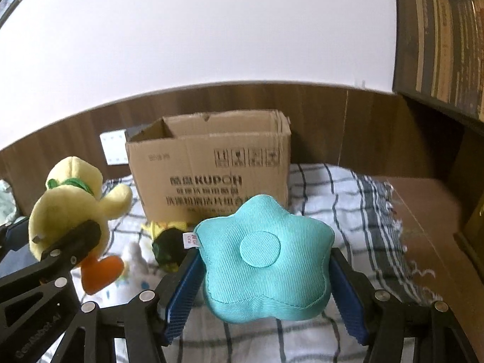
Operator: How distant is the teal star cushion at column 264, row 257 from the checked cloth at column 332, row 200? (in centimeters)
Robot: 31cm
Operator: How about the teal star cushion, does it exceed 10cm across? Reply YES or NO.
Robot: NO
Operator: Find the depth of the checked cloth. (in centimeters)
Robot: 39cm
